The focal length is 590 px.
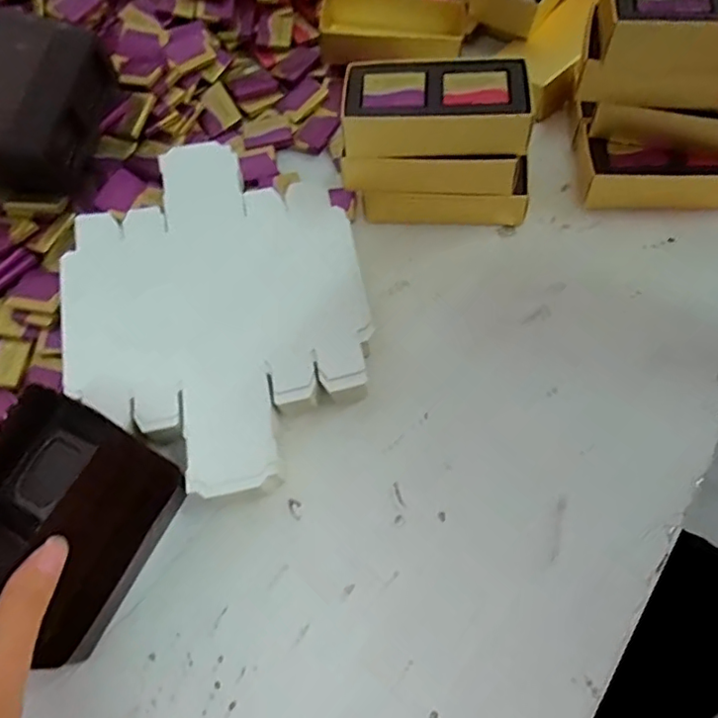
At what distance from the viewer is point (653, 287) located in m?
0.39

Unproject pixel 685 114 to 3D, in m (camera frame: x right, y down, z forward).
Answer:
(0.207, -0.155, 0.370)

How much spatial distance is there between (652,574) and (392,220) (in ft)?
0.90

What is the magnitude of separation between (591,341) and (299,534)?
0.711 feet

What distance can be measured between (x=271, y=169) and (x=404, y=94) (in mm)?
136

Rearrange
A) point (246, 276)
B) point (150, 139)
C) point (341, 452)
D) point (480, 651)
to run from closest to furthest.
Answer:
point (480, 651)
point (341, 452)
point (246, 276)
point (150, 139)

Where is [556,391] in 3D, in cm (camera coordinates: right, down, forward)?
(12.2, 2.0, 36.1)

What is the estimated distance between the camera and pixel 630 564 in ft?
1.03

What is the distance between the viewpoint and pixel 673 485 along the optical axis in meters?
0.33

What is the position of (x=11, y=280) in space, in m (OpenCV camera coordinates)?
(-0.245, -0.055, 0.412)

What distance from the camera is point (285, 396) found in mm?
352

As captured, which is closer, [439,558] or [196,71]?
[439,558]

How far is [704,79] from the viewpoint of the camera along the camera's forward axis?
35.5 cm

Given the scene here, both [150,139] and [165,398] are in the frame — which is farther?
[150,139]

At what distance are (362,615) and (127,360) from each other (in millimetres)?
209

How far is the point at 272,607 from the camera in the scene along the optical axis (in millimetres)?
319

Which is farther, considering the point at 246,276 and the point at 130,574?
the point at 246,276

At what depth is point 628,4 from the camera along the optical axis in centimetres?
33.0

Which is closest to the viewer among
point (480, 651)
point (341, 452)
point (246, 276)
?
point (480, 651)

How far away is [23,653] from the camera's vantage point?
0.22 meters

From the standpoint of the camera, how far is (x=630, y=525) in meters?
0.32

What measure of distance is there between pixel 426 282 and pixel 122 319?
0.20 meters

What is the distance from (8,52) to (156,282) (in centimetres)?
20.3
